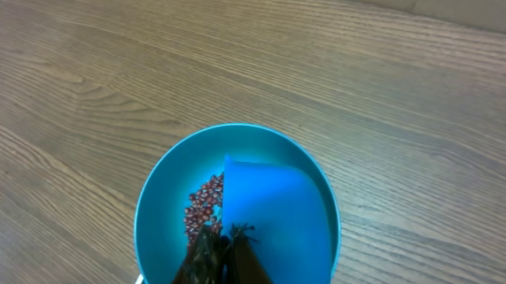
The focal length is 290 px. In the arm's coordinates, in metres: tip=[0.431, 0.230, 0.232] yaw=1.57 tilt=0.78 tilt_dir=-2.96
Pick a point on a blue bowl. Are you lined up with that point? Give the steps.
Blue bowl: pixel (253, 144)
Where the gripper would land, going straight down: (267, 240)
Offset right in the picture ≈ -0.006 m
Offset up in the picture ≈ 0.087 m
Picture right, in the arm's axes = (cos(yaw), sin(yaw)) = (cos(1.57), sin(1.57)) = (0.001, 1.000)
Picture up, in the arm's axes = (-sin(yaw), cos(yaw)) = (-1.000, 0.001)
Move = offset right * picture right + offset up * picture up = -0.006 * (0.001, 1.000) + 0.087 * (-1.000, 0.001) = (-0.087, -0.006) m
New position = tip + move = (0.431, 0.230) + (-0.087, -0.006) = (0.344, 0.224) m
Distance to move = sqrt((-0.087)^2 + (-0.006)^2) = 0.087 m
Lined up (within 0.02 m)? 0.087 >= 0.02, so no
